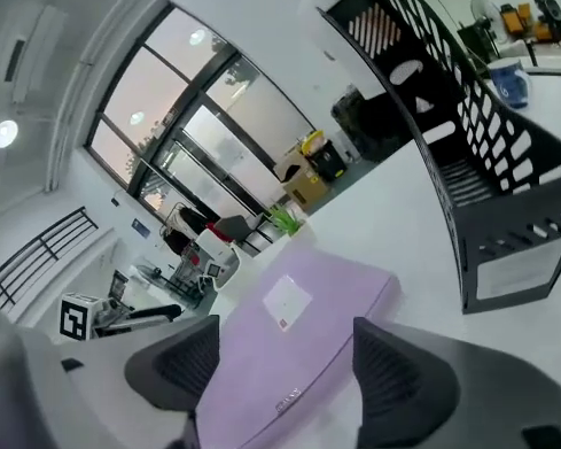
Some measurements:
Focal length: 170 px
Give the 3D distance separating pixel [275, 72] and pixel [310, 190]. (Unit: m) 1.86
Give the 3D distance separating pixel [321, 204] and pixel [264, 130]. (Unit: m) 1.65
Give the 3D distance separating pixel [300, 241] and pixel [321, 232]. (Unit: m) 0.08
What's the depth of pixel [275, 72] in this frame, in m? 2.14
Depth to pixel [310, 190], please. (Unit: m) 2.34
Does pixel [321, 204] or pixel [321, 232] sit farther from the camera? pixel [321, 204]
is pixel [264, 130] behind pixel [300, 241] depth-wise
(Y/N) Y.
